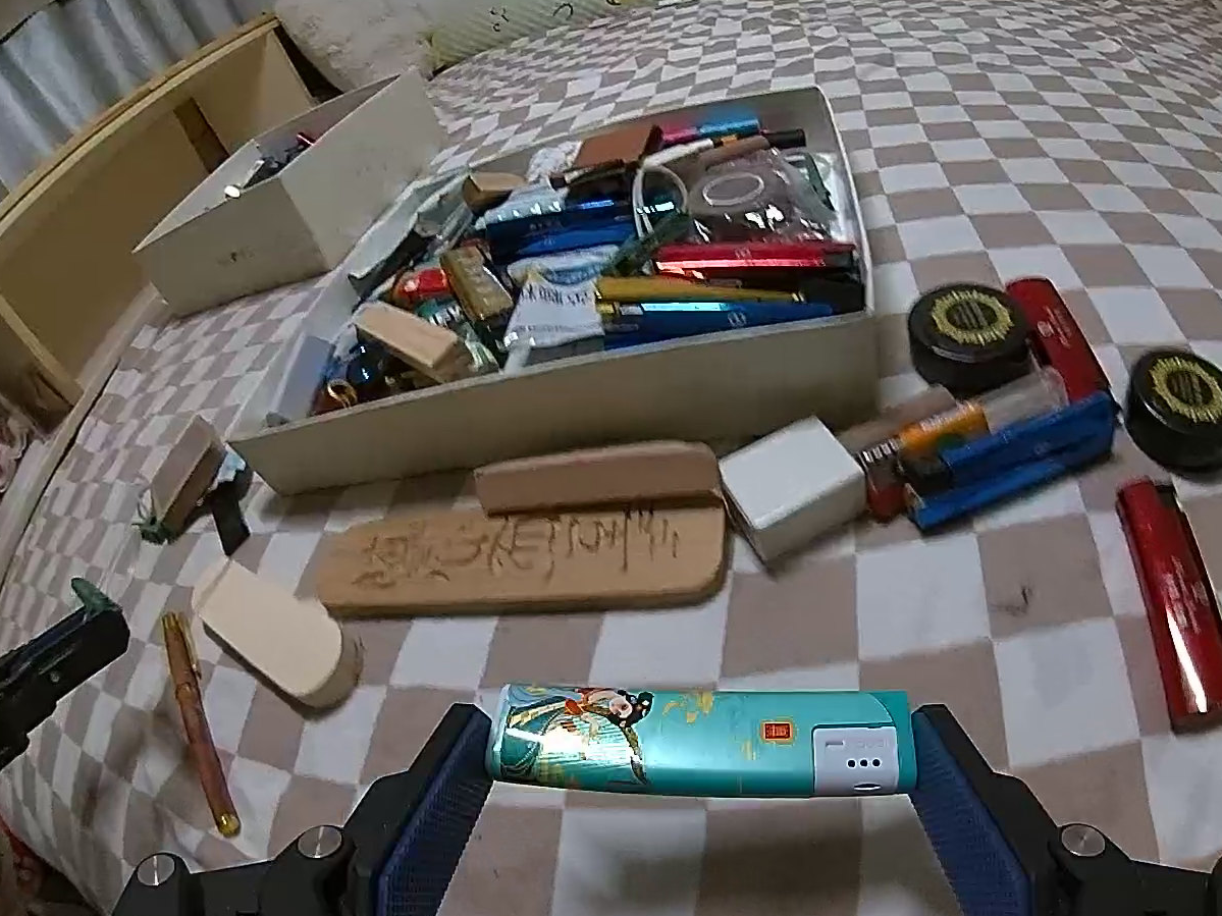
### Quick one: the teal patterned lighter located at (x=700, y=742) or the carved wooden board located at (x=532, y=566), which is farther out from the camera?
The carved wooden board.

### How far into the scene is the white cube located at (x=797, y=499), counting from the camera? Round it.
19 centimeters.

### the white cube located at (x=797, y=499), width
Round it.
4 centimeters.

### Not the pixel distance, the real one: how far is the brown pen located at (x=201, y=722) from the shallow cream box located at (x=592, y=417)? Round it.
22 centimeters.

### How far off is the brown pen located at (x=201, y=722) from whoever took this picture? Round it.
20 centimeters.

